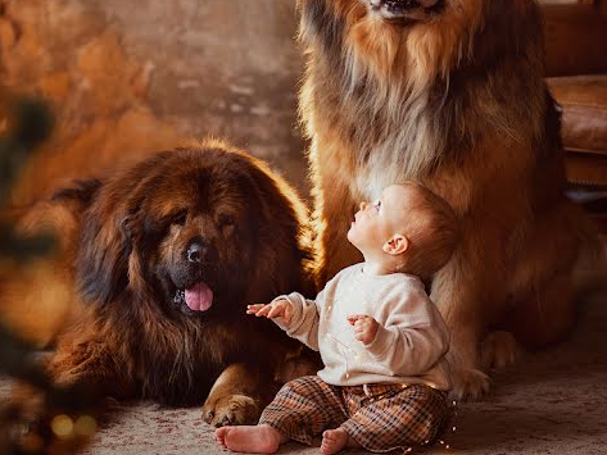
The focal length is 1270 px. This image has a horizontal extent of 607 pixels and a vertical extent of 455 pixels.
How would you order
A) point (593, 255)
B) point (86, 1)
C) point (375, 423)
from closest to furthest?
1. point (375, 423)
2. point (593, 255)
3. point (86, 1)

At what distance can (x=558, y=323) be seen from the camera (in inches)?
128

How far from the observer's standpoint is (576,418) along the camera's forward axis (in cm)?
265

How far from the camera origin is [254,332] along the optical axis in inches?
109

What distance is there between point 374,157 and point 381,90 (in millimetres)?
165

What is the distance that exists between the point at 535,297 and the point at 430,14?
0.77 metres

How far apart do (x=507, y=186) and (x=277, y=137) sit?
2303 millimetres

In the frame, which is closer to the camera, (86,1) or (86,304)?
(86,304)

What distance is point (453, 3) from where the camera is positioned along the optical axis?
9.48ft

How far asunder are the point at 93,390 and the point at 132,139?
4.00 metres

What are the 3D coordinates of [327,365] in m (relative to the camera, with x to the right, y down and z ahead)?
(0.05, 0.28, 2.56)

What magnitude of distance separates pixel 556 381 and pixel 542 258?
0.32 metres

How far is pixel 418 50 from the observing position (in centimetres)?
290

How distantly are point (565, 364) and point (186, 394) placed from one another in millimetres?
953

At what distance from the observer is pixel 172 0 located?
508 centimetres

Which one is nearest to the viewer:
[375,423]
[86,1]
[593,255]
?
[375,423]

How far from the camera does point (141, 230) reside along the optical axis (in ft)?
8.78

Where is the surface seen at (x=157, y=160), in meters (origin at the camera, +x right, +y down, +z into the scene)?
(-0.32, -0.15, 2.81)

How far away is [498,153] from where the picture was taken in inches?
114

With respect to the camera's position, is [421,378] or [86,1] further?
[86,1]

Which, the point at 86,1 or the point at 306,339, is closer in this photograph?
the point at 306,339

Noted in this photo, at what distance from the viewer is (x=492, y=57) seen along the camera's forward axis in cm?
292

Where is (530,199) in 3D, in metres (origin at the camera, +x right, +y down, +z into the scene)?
(0.54, -0.07, 3.02)
